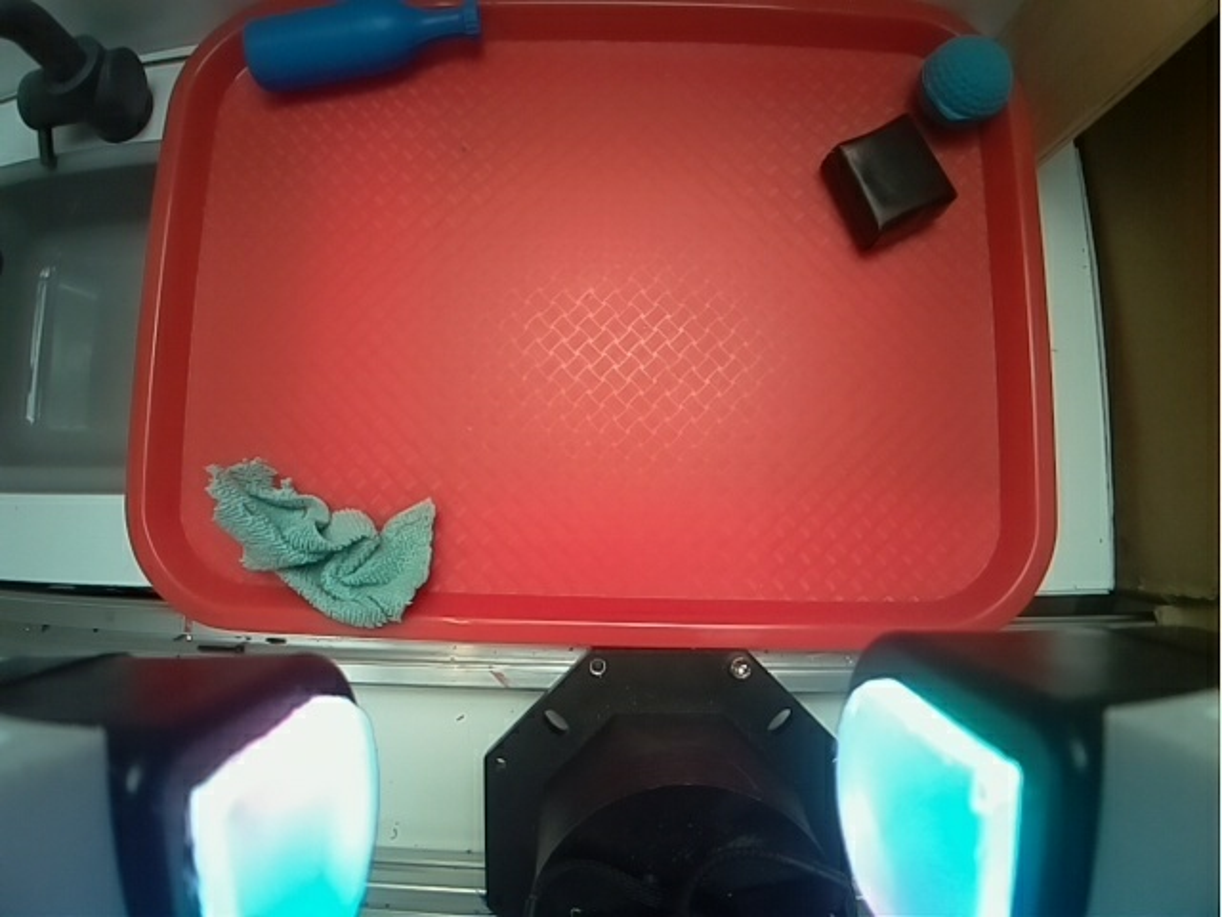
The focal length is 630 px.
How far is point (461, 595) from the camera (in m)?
0.284
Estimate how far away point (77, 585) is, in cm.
28.9
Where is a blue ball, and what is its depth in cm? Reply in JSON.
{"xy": [965, 75], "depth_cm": 27.4}
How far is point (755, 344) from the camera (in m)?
0.293
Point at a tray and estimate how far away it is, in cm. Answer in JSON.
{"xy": [537, 281], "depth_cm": 29.4}
